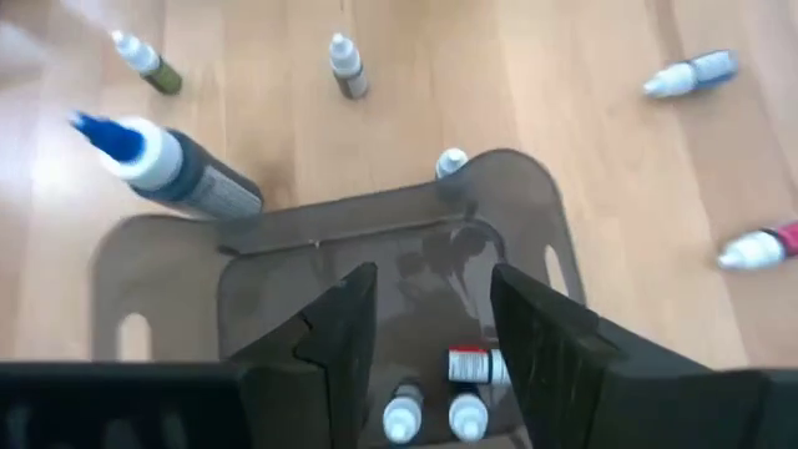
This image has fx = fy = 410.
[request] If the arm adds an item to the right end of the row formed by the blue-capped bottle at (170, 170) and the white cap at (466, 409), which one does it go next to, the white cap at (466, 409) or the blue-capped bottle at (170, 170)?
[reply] The white cap
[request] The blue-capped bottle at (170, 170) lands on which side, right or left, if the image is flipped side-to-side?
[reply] Right
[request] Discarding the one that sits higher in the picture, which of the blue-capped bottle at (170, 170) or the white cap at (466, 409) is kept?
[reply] The white cap
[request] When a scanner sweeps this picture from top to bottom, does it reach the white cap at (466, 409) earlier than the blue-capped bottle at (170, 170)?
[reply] No
